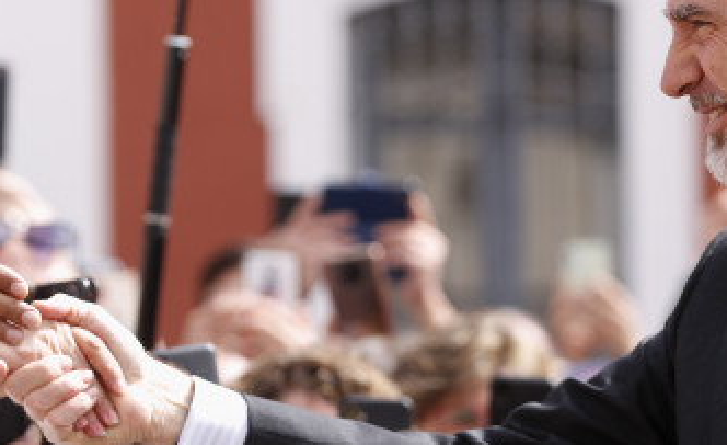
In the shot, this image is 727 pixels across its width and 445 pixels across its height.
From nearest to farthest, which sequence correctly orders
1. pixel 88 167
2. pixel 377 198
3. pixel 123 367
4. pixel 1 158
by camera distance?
pixel 123 367 < pixel 1 158 < pixel 377 198 < pixel 88 167

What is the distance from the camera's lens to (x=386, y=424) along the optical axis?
670 cm

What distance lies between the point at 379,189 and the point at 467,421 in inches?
127

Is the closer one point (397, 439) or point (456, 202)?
point (397, 439)

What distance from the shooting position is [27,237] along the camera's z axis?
823 cm

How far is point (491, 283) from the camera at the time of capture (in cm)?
2098

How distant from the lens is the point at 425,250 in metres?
12.1

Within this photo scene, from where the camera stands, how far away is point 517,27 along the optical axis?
20.7m

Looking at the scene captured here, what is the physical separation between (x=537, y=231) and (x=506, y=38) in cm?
98

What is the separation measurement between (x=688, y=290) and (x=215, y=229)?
14.5 metres

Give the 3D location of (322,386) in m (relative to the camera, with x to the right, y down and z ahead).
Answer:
(-0.07, 0.30, 7.62)

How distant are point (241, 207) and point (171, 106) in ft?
39.4

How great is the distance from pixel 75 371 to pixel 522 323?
4.71 metres

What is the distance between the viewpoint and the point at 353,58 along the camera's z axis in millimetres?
20841

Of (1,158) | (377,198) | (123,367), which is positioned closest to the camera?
(123,367)

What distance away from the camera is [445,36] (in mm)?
20857

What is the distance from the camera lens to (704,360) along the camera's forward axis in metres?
5.47

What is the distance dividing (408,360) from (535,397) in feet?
6.27

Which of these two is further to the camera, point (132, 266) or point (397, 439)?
point (132, 266)

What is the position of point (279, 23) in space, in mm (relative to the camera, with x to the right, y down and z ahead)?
(-409, -967, 20347)

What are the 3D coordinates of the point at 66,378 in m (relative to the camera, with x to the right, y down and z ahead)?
(-0.38, 0.20, 5.35)

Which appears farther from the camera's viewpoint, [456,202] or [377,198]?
[456,202]

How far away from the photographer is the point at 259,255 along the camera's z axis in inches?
437
